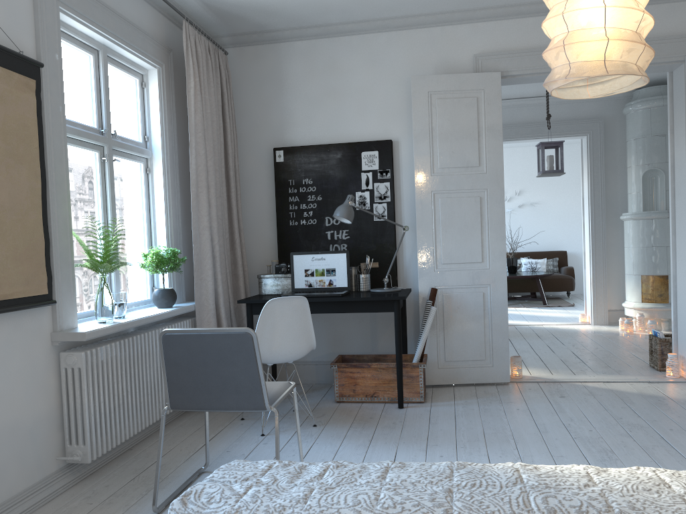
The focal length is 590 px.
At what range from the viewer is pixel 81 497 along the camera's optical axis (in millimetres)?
2735

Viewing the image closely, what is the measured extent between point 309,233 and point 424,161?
105cm

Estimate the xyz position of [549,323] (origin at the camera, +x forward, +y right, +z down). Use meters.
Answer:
(7.47, 2.60, 0.70)

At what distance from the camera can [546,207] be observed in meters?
11.2

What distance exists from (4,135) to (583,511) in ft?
8.44

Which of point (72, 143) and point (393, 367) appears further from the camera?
point (393, 367)

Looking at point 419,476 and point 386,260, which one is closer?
point 419,476

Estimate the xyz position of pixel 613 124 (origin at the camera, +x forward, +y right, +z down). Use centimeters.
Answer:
(718, 327, -173)

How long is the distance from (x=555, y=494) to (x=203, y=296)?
10.7 ft

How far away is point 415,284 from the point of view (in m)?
4.65

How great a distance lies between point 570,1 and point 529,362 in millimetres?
3950

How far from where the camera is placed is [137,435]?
3514 millimetres

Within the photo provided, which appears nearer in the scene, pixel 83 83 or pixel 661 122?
pixel 83 83

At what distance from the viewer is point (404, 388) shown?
13.5 ft

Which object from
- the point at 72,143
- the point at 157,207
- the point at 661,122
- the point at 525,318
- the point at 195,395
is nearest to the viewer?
the point at 195,395

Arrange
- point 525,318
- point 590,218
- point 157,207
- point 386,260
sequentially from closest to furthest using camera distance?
point 157,207, point 386,260, point 590,218, point 525,318

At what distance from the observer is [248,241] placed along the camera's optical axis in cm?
487

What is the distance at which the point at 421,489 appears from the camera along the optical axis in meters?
1.21

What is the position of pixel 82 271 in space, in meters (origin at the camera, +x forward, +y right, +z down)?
(3.31, -1.45, 0.02)

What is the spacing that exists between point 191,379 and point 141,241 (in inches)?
68.8

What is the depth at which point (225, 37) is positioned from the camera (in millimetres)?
4733

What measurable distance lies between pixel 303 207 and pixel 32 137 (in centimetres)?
230

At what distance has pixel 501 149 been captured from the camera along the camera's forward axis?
4.43 metres
